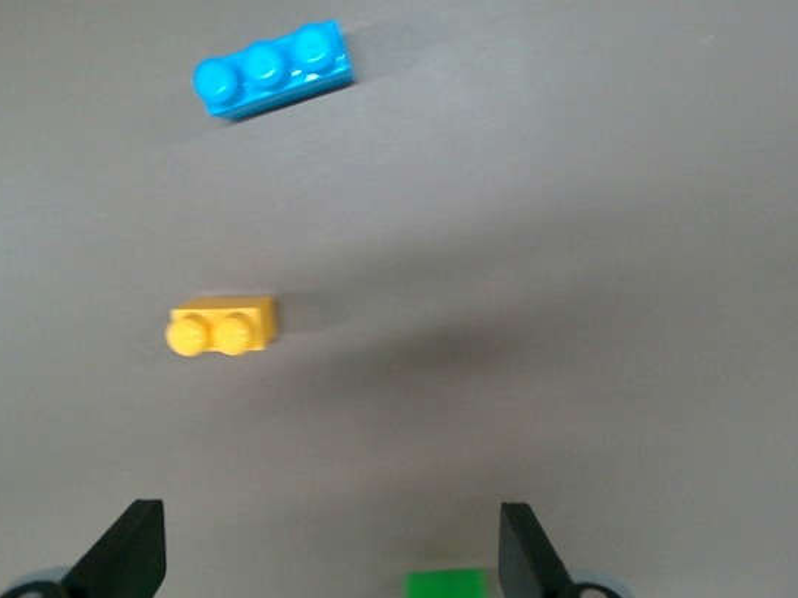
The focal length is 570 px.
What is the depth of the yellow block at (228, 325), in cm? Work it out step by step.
Real size ≈ 8.0 cm
Endpoints: (167, 327), (278, 324)
Apparent size = √((278 - 167)² + (327 - 324)²) = 111 px
Distance = focal length × real size / apparent size = 570 × 8.0 / 111 = 41.1 cm
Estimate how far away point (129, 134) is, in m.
0.405
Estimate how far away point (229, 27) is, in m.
0.385
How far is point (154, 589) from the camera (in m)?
0.143
